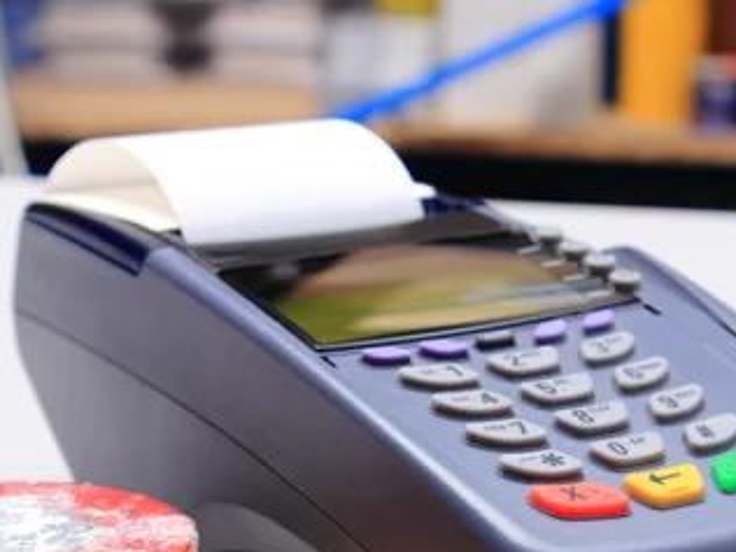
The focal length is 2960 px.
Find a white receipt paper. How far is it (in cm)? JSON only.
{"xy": [243, 180], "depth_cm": 61.3}
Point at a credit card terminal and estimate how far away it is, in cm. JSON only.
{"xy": [448, 425], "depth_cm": 54.4}
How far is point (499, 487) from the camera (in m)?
0.53
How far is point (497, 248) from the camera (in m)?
0.63
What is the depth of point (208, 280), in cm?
58.2
